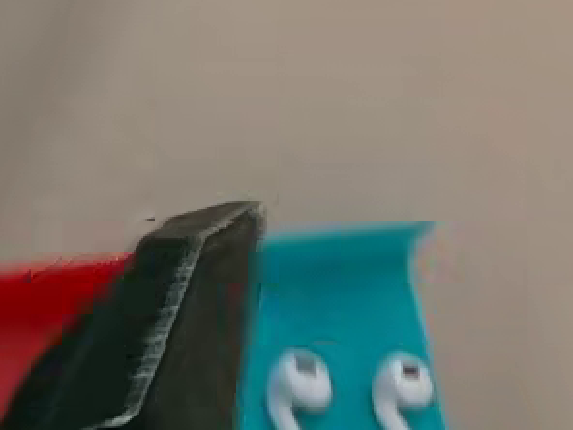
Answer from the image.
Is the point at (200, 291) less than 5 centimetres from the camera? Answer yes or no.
no

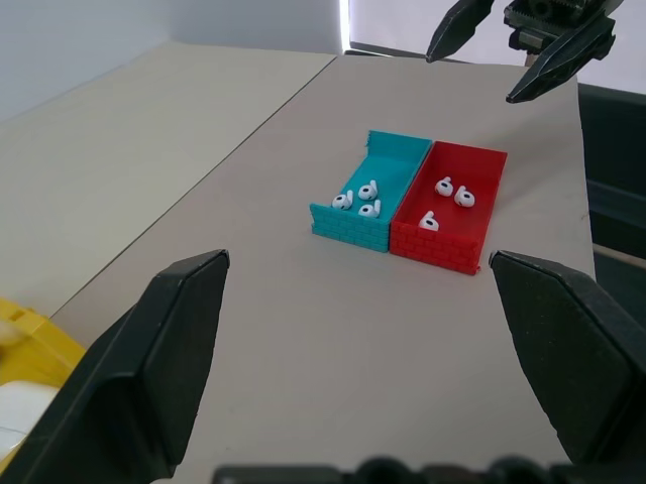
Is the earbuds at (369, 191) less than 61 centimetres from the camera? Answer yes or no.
yes

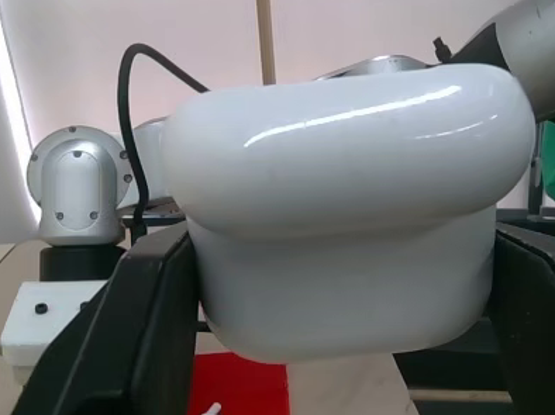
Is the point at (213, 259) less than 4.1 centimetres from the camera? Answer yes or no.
no

